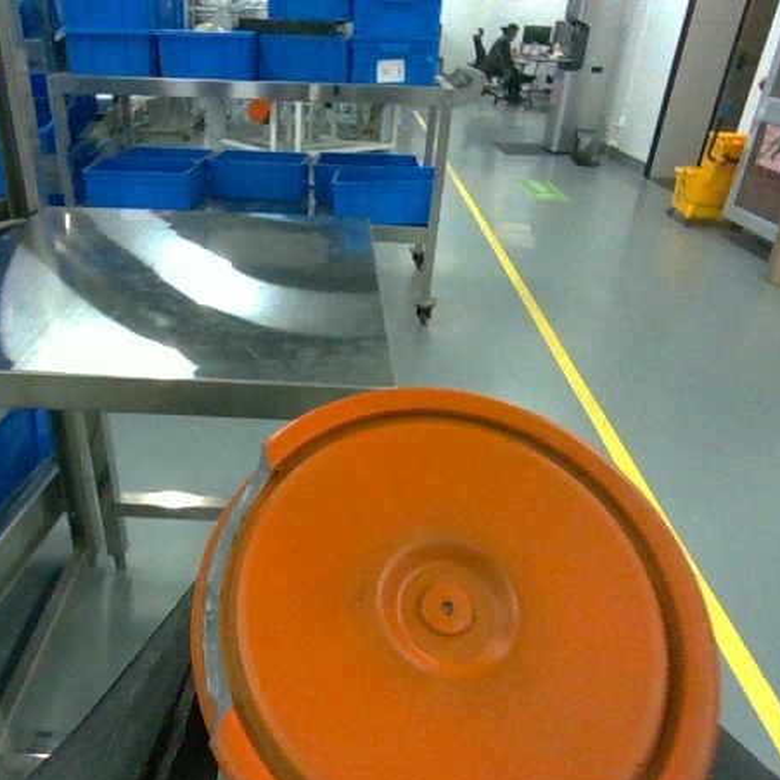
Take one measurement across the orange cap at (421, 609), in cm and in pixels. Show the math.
Physical size ≈ 4.7 cm
Endpoints: (196, 609), (704, 609)
Size in the image = 704 - 196 = 508 px
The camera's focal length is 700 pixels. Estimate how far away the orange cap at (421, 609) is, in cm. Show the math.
Distance from the camera = focal length × physical size / size in the image = 700 × 4.7 / 508 = 6.5 cm
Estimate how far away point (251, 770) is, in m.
0.062
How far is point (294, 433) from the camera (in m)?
0.069
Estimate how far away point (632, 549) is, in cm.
6.5
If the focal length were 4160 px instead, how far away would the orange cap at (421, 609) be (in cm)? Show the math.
Distance from the camera = focal length × physical size / size in the image = 4160 × 4.7 / 508 = 38.5 cm
